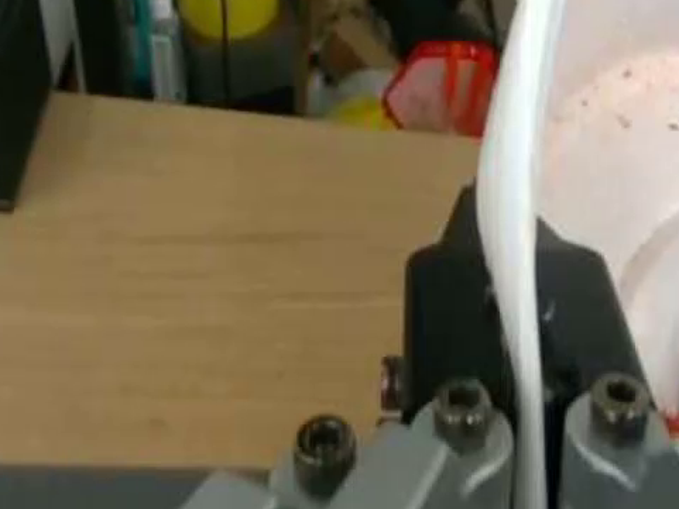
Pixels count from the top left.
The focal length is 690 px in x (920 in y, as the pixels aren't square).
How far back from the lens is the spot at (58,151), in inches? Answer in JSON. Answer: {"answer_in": 22.9}
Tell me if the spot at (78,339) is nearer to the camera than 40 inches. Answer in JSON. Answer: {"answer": true}
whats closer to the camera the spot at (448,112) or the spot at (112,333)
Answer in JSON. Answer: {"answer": "spot at (112,333)"}
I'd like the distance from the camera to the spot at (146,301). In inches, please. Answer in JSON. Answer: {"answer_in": 20.0}
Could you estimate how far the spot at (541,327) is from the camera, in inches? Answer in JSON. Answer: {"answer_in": 4.5}
